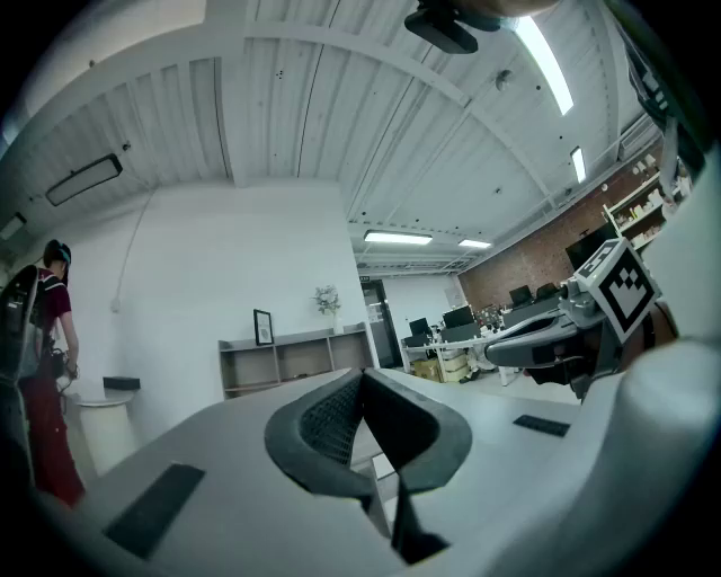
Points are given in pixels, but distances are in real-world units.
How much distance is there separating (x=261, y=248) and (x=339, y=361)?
3.281 ft

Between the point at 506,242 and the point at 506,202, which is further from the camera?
the point at 506,242

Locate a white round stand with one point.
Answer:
[99,423]

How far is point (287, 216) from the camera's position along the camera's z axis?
135.0cm

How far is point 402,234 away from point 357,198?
79.9cm

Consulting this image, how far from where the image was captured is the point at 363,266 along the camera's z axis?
3.95 meters

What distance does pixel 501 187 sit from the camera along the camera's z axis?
7.043 ft

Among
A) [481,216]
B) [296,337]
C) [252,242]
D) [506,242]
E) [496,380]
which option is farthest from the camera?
[506,242]

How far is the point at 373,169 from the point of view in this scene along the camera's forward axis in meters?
1.73

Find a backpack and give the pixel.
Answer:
[44,362]

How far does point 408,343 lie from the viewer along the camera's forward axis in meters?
3.72

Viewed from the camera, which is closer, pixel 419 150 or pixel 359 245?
pixel 419 150

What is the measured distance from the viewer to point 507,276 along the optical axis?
3.97 m

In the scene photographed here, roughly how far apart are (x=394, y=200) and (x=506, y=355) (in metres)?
2.54

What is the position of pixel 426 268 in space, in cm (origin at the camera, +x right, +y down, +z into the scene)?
(189.6, -53.0, 465.3)

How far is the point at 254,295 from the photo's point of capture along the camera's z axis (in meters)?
1.04

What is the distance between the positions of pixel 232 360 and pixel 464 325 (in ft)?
9.73

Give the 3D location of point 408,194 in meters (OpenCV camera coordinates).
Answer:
(0.678, -1.301, 2.161)

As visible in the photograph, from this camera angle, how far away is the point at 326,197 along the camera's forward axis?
158.4cm
